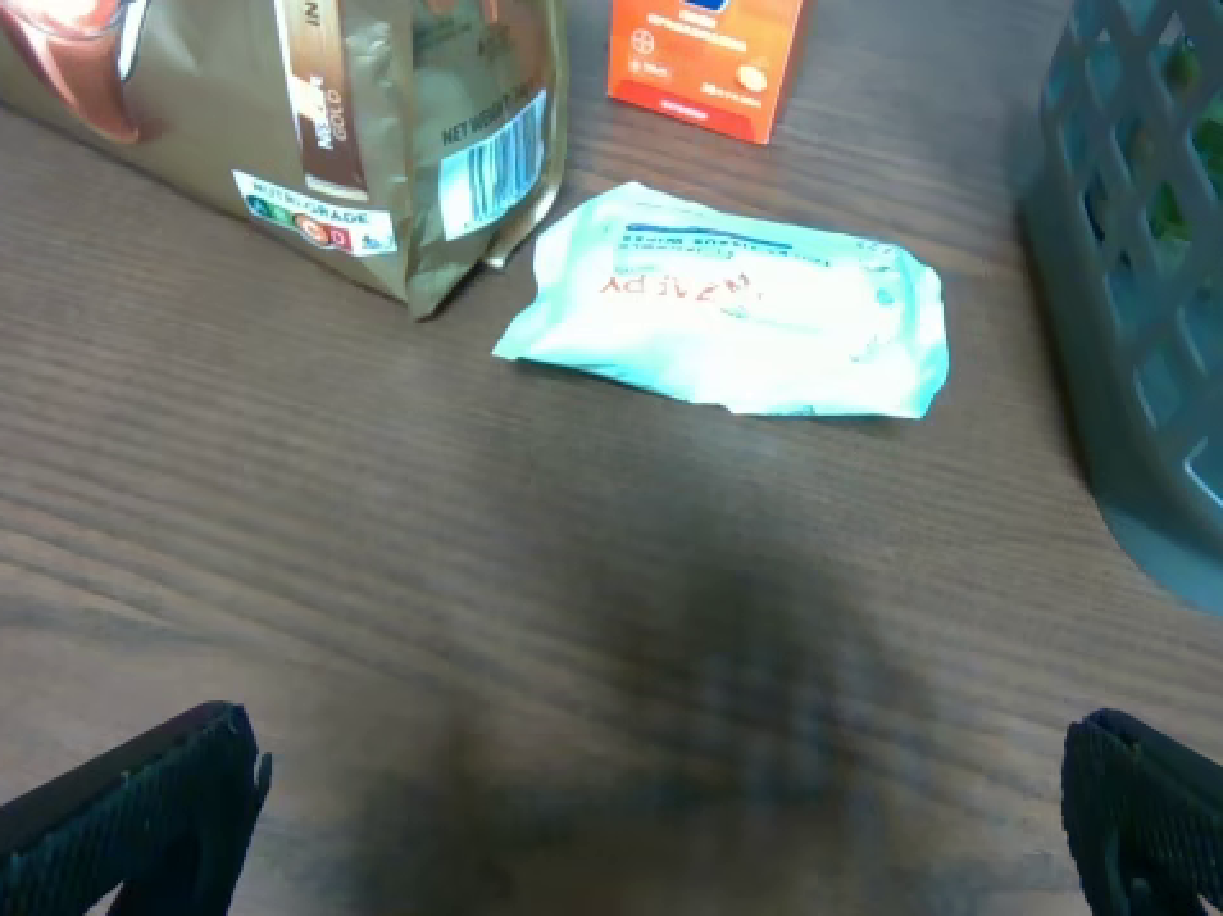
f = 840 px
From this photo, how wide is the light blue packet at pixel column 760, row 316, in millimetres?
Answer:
Roughly 58mm.
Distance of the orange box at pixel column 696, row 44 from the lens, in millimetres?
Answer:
I'd say 302mm.
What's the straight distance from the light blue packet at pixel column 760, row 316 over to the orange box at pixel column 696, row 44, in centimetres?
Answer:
About 13.0cm.
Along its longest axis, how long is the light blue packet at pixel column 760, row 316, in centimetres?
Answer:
Around 12.8cm long.
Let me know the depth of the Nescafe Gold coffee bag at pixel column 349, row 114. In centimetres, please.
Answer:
It's about 19.9cm away.
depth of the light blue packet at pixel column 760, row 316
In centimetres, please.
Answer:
About 23.5cm from the camera.
